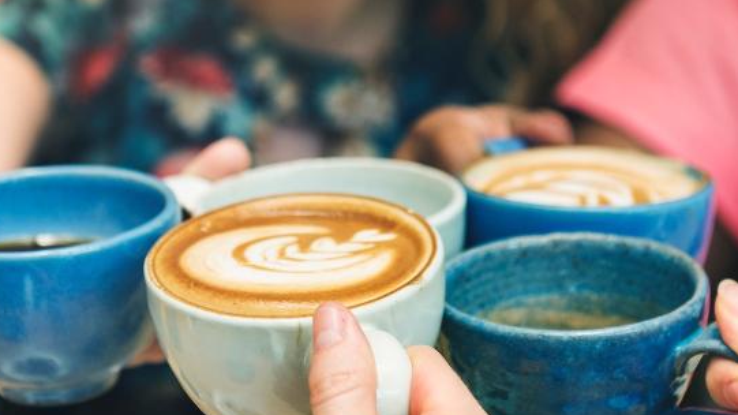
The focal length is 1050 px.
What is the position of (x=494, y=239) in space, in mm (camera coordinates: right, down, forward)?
(55, 14, 463)

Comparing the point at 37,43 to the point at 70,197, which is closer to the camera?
the point at 70,197

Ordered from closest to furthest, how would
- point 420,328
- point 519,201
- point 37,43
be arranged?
point 420,328, point 519,201, point 37,43

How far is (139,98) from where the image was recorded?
0.84m

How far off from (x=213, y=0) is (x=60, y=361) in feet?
1.61

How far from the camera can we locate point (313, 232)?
1.37 ft

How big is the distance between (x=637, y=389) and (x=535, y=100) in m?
0.52

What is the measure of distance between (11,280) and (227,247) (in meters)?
0.08

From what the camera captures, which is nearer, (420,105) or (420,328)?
(420,328)

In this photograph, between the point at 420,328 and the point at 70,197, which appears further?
the point at 70,197

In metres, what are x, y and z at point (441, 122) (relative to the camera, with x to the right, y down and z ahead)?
(0.04, -0.05, 0.63)

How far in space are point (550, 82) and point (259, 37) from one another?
0.80 feet

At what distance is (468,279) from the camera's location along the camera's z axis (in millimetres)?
417

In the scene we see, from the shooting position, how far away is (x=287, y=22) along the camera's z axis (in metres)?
0.85

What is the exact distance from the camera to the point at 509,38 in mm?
882

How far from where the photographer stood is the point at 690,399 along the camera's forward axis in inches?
15.8

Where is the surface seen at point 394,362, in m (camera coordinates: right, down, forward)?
(0.01, 0.05, 0.33)

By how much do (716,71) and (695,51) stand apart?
2cm

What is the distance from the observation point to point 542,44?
0.88 metres

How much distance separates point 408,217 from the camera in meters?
0.41

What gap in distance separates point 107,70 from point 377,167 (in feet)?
1.28

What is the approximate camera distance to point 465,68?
88 cm

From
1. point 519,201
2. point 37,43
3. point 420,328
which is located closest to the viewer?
point 420,328
